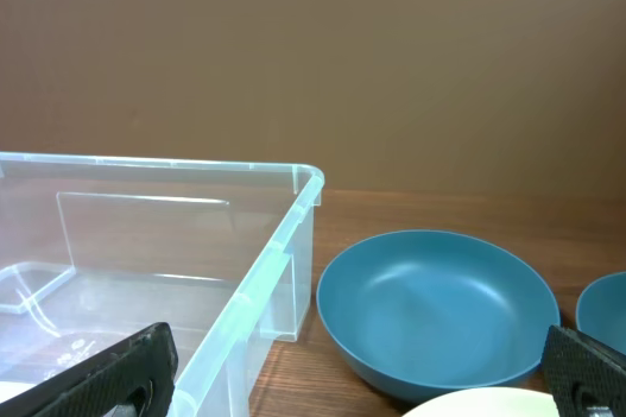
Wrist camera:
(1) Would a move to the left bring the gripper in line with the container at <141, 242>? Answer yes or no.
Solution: yes
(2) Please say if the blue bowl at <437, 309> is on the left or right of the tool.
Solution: right
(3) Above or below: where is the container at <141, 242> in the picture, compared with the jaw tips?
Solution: In the picture, the container at <141, 242> is above the jaw tips.
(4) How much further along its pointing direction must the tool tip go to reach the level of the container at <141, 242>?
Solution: Estimated 0.276 meters.
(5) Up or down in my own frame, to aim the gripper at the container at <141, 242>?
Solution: For pointing at the container at <141, 242>, the required vertical shift in the end effector's frame is down.
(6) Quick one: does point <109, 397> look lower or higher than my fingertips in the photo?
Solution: In the photo, point <109, 397> appears lower than the fingertips.
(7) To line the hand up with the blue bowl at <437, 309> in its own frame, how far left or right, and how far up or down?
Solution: Move 0.065 meters to the right and 0.181 meters down.
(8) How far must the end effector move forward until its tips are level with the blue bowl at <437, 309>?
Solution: 0.228 meters more.
